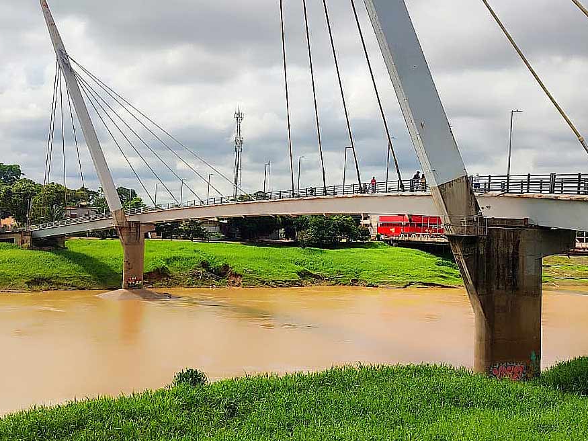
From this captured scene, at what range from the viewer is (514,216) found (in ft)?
66.5

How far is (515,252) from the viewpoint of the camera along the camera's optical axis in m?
19.4

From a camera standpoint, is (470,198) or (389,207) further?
(389,207)

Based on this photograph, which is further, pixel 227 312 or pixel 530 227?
pixel 227 312

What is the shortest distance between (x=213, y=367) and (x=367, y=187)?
10267mm

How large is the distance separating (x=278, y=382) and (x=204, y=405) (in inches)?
108

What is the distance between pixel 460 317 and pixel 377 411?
943 inches

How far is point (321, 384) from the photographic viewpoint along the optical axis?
17.2 m

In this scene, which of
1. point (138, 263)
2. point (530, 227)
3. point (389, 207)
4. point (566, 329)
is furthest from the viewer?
point (138, 263)

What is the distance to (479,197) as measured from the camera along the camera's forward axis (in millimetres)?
21543

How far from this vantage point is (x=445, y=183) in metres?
19.6

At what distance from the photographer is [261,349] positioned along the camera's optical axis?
2632 centimetres

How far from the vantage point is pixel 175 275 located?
5137cm

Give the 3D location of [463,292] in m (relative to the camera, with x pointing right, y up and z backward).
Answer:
(12.60, -5.38, -52.55)

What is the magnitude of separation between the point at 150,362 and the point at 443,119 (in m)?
12.2

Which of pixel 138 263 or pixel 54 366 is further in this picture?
pixel 138 263

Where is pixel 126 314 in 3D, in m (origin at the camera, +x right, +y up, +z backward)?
(-8.65, -4.86, -36.46)

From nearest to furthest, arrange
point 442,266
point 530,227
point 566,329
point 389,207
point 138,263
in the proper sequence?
point 530,227 < point 389,207 < point 566,329 < point 138,263 < point 442,266

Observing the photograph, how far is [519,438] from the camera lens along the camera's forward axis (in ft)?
39.3

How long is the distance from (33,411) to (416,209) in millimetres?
14151

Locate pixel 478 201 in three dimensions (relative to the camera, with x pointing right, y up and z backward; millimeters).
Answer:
(5630, 583, -21512)

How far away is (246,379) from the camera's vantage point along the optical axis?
1759 cm

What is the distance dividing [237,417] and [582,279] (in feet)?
175
